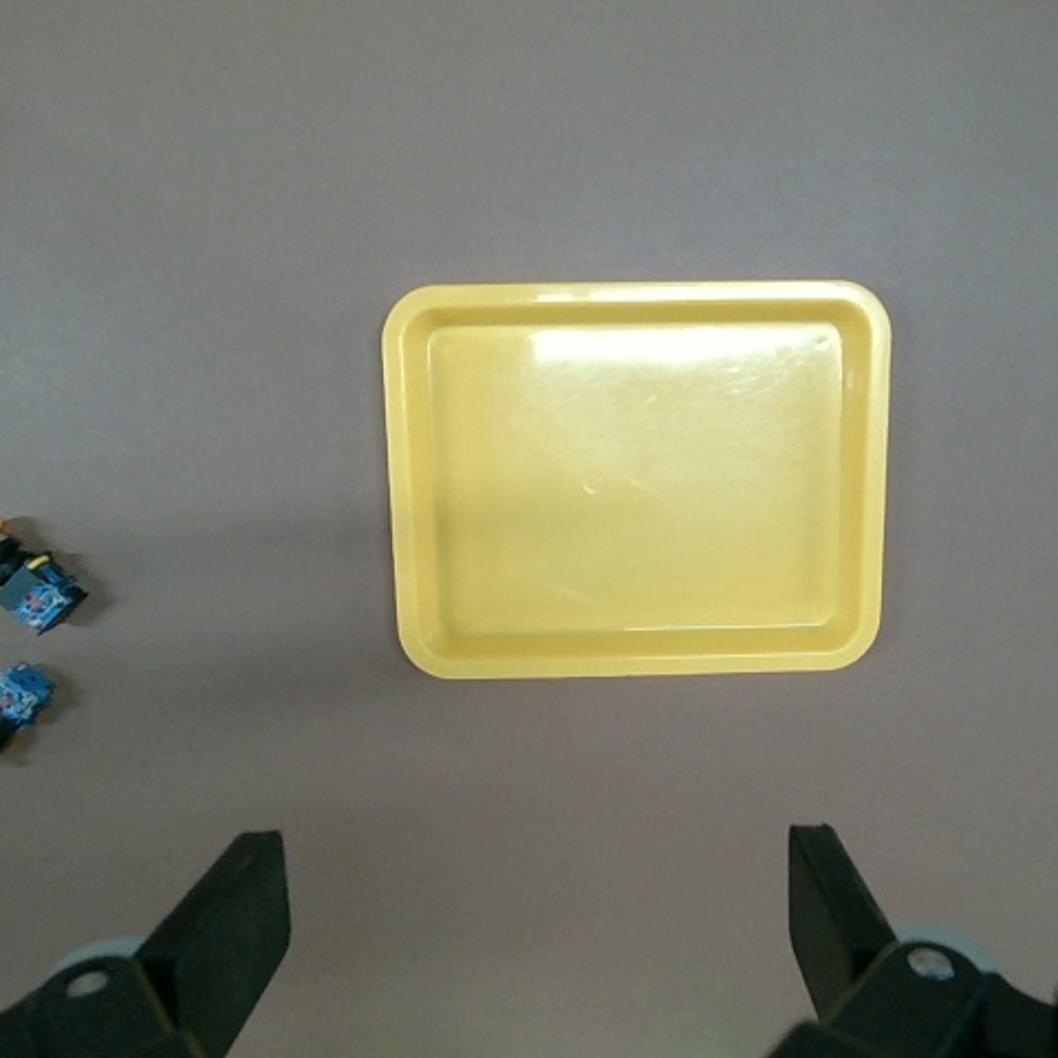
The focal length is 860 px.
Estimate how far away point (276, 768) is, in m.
0.627
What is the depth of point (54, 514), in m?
0.593
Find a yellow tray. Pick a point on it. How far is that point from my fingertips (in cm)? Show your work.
Where the fingertips would meet: pixel (539, 843), depth ≈ 16.4 cm
Yellow tray: pixel (411, 486), depth ≈ 57.0 cm
Ahead = object depth - fingertip depth = 57.0 - 16.4 = 40.6 cm
Right of the fingertips ≈ -11.2 cm
Down from the fingertips ≈ -9.1 cm
Distance = sqrt(ahead^2 + right^2 + down^2) = sqrt(40.6^2 + (-11.2)^2 + (-9.1)^2) = 43.1 cm
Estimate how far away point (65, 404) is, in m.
0.581
